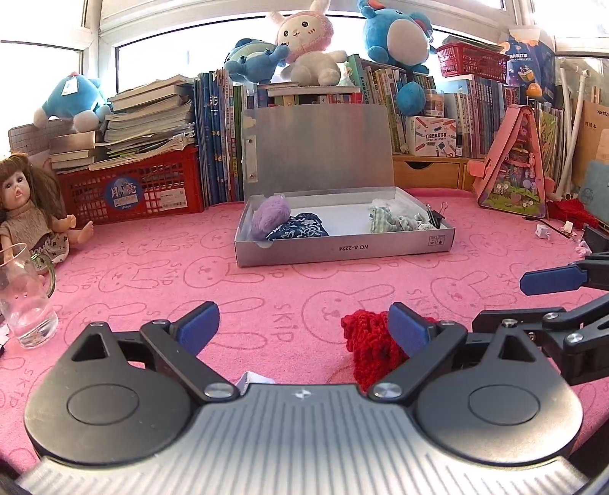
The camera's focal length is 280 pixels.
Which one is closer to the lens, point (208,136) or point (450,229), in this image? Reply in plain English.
Point (450,229) is in front.
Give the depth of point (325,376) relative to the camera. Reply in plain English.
It's roughly 20.2 centimetres from the lens.
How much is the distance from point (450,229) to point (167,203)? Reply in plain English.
It comes to 54.5 centimetres.
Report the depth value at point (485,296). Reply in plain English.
It's roughly 27.5 centimetres from the lens.
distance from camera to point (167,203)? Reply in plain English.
Around 56.7 centimetres.
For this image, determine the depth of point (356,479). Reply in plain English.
Maybe 3.5 centimetres.
